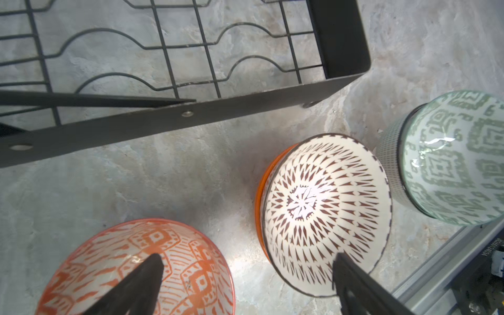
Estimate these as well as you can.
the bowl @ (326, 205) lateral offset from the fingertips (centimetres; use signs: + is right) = 8.2
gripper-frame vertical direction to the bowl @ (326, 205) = down
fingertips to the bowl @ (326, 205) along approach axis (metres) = 0.079
